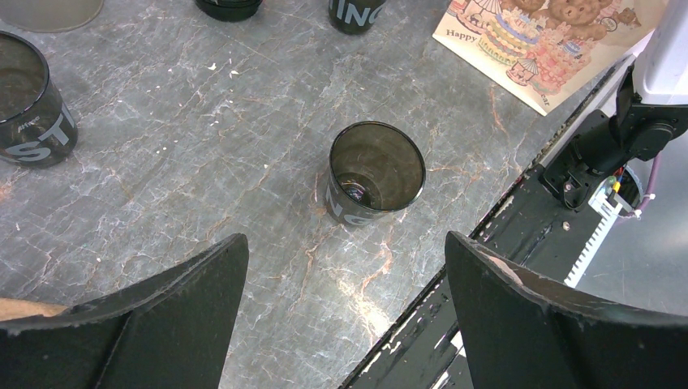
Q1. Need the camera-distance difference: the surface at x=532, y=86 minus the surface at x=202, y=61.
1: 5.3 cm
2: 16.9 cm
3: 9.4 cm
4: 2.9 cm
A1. 3

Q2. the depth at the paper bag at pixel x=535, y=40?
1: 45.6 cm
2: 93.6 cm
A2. 1

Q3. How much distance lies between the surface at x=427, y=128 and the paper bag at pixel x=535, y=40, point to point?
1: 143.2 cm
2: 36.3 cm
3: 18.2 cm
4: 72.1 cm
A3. 3

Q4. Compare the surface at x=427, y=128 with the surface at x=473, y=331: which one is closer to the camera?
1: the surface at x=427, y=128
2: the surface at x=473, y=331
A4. 2

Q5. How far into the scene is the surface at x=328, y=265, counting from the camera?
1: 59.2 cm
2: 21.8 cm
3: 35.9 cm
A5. 3

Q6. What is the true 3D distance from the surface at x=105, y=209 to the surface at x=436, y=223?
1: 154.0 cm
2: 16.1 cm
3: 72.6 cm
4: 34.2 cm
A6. 4

